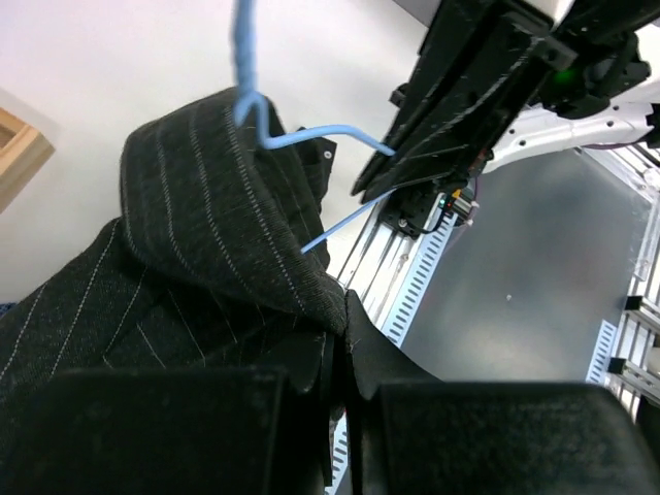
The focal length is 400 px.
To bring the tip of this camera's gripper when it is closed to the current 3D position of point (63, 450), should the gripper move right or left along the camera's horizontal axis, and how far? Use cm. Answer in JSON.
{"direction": "left", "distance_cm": 2.2}

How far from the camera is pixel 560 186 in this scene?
2.414 ft

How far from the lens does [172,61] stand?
54.8 centimetres

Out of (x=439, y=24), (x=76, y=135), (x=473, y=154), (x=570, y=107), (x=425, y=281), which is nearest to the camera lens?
(x=439, y=24)

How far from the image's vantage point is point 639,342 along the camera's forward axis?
2.418 ft

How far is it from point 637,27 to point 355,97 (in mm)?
426

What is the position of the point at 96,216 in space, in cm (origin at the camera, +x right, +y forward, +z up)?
(-29.2, 48.9, 3.9)

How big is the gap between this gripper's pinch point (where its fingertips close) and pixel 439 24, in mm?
166

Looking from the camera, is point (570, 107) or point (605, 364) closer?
point (570, 107)

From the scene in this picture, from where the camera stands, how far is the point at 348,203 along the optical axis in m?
0.60

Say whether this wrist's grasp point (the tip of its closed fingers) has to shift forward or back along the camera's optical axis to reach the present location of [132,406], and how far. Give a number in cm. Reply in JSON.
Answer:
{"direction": "back", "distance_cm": 11.6}

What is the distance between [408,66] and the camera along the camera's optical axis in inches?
26.53

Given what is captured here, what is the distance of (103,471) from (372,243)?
57.5cm

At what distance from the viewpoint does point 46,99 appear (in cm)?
49.1

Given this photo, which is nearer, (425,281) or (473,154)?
(473,154)

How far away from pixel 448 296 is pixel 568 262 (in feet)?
0.86

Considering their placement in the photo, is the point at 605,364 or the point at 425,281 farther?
the point at 605,364

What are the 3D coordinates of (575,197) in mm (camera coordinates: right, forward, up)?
(448, 744, 94)

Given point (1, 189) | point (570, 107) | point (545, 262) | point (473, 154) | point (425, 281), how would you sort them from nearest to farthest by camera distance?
point (473, 154) → point (570, 107) → point (1, 189) → point (425, 281) → point (545, 262)

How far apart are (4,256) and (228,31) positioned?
1.352ft

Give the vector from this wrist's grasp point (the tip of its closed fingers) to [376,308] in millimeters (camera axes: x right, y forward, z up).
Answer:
(59, 435, -69)

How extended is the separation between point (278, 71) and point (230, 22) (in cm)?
9.7

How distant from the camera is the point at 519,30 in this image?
0.20 m

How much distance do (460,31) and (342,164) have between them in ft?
1.31

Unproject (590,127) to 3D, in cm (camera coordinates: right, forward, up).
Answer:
(30.6, 47.8, 14.5)

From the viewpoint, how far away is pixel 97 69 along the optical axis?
20.29 inches

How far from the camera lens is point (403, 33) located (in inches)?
26.83
